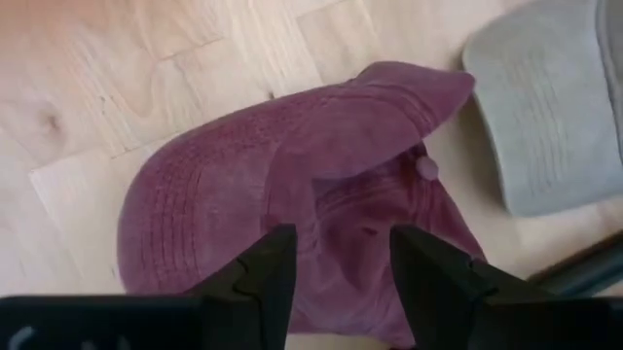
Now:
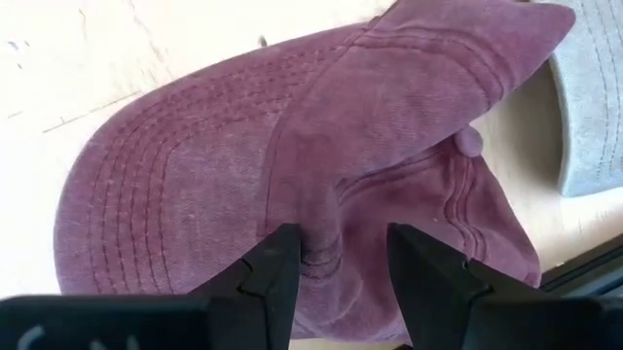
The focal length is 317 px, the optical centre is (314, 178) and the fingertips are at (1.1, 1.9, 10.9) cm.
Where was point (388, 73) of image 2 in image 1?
[353, 114]
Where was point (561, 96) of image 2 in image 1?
[487, 133]
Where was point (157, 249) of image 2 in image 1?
[189, 236]
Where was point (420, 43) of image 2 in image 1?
[373, 94]
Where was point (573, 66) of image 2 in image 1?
[494, 111]
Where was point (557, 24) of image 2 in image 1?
[463, 84]
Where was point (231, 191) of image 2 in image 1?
[243, 194]
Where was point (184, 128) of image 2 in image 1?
[214, 152]
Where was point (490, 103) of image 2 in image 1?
[422, 134]
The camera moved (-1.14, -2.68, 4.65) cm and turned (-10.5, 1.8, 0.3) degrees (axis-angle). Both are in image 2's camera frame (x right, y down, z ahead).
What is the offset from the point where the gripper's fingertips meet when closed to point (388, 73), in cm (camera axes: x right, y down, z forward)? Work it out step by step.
Match in image 1: (353, 114)
Lens distortion: small
Without the rotation = (353, 114) rotated by (10.5, -1.8, -0.3) degrees = (344, 51)
Parallax in x = 344 - 388 = -44 px
Pixels from centre = 344 - 314 = 30 px
Depth = (focal length * move right - pixels from centre * move ahead) / parallax = (317 * (-1.14) - 30 * 4.65) / (-44) = (-361.38 - 139.5) / (-44) = -500.88 / (-44) = 11.4 cm
Right of the camera = (x - centre x) * depth / focal length = (388 - 314) * 11.4 / 317 = 2.7 cm
Down from the camera = (y - centre y) * depth / focal length = (73 - 178) * 11.4 / 317 = -3.8 cm
From the fingertips = (right, down, depth) - fingertips = (2.7, -3.8, 11.4) - (1.1, 1.9, 10.9) = (1.6, -5.7, 0.5) cm
Would the fingertips close on that exact spot? no
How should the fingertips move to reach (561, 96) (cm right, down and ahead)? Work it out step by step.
Match in image 1: (487, 133)
Lens distortion: small
Without the rotation = (487, 133) rotated by (10.5, -1.8, -0.3) degrees = (481, 72)
Parallax in x = 481 - 561 = -80 px
Pixels from centre = 481 - 314 = 167 px
Depth = (focal length * move right - pixels from centre * move ahead) / parallax = (317 * (-1.14) - 167 * 4.65) / (-80) = (-361.38 - 776.55) / (-80) = -1137.93 / (-80) = 14.2 cm
Right of the camera = (x - centre x) * depth / focal length = (561 - 314) * 14.2 / 317 = 11.1 cm
Down from the camera = (y - centre y) * depth / focal length = (96 - 178) * 14.2 / 317 = -3.7 cm
From the fingertips = (right, down, depth) - fingertips = (11.1, -3.7, 14.2) - (1.1, 1.9, 10.9) = (10.0, -5.6, 3.3) cm
Would the fingertips close on that exact spot? no
